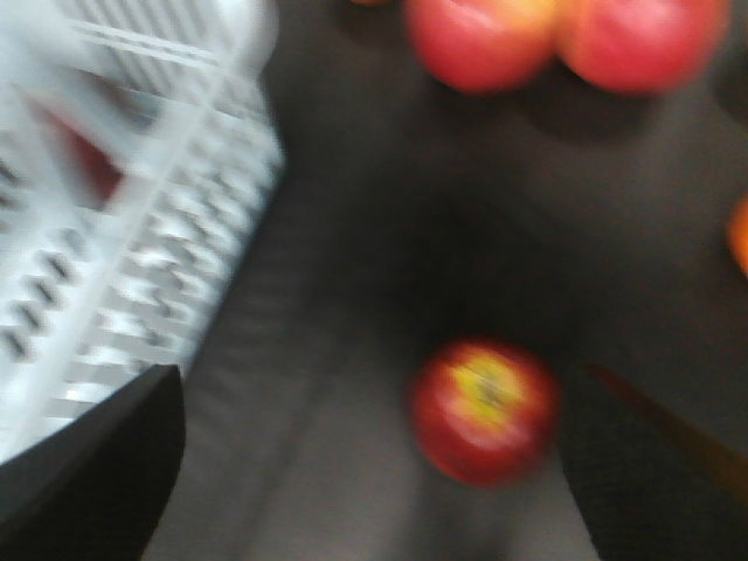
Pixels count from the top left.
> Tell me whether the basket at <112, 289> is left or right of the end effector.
left
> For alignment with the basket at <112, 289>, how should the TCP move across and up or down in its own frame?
left 104 mm and down 22 mm
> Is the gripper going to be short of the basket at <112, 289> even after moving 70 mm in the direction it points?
yes
